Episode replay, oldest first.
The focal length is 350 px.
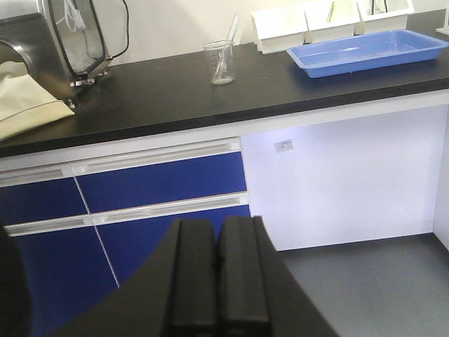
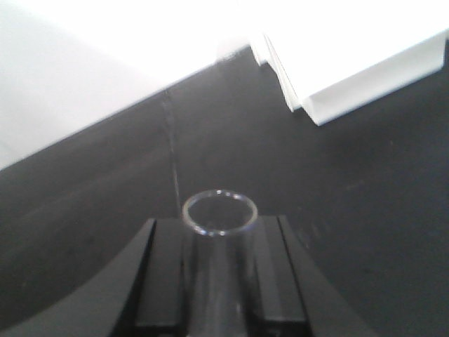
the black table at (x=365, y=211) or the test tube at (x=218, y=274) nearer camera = The test tube
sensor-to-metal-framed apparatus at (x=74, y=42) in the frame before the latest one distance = 107.5 cm
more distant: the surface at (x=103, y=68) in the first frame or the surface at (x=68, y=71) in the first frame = The surface at (x=103, y=68) in the first frame
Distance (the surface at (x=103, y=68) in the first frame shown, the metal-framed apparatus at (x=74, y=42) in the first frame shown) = 15.4 cm
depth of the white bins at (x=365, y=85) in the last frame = 32.7 cm
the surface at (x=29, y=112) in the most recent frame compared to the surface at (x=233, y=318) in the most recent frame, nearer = The surface at (x=233, y=318) in the most recent frame
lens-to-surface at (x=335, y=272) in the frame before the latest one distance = 121.6 cm
